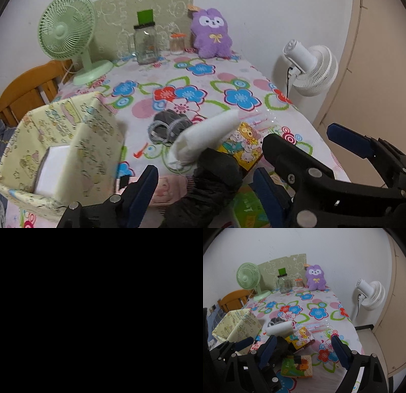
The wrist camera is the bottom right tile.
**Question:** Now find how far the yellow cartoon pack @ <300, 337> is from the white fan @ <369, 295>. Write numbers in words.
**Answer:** twenty-five inches

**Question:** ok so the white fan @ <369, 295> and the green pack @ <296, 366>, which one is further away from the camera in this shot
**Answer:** the white fan

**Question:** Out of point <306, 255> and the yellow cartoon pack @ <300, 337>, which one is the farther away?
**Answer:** point <306, 255>

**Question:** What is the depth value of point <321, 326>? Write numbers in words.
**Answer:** ten inches

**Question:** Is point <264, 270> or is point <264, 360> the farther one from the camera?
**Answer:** point <264, 270>

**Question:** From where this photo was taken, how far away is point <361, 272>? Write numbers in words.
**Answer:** twenty inches

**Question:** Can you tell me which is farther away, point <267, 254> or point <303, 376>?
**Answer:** point <267, 254>

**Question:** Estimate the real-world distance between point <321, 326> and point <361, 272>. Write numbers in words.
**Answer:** twenty-eight inches

